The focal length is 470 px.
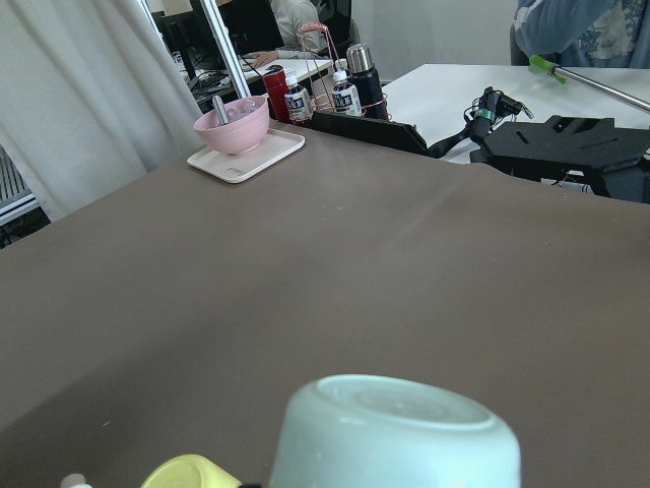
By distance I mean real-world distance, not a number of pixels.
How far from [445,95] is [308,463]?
52.75 inches

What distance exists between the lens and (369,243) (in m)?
0.706

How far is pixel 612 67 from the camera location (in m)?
1.150

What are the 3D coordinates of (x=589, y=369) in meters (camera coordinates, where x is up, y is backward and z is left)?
(-0.118, -0.435, -0.244)

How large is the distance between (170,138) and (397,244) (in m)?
1.445

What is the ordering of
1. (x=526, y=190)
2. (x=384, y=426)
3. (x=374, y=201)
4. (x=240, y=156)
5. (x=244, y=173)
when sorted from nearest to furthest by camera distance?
(x=384, y=426)
(x=526, y=190)
(x=374, y=201)
(x=244, y=173)
(x=240, y=156)

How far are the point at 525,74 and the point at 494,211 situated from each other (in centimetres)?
76.2

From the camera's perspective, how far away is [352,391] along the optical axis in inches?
6.99

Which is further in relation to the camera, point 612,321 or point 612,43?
point 612,43

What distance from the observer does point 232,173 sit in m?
1.094

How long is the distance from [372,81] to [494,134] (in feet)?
1.376

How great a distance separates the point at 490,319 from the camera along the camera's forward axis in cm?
51.6

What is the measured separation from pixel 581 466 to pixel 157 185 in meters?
1.081

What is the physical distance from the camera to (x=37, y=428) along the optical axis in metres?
0.590

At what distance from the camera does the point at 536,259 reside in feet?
1.874

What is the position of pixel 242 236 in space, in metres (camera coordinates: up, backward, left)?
(0.011, -0.842, 0.151)

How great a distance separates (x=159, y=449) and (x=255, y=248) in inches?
14.21

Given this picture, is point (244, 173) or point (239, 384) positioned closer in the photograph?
point (239, 384)

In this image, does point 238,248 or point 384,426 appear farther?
point 238,248

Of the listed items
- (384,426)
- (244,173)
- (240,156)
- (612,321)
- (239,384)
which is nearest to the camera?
(384,426)

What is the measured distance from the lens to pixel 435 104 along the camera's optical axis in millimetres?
1290

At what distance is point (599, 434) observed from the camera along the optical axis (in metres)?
0.384

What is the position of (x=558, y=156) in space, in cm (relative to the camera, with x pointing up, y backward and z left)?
(12.9, -70.3, -34.7)
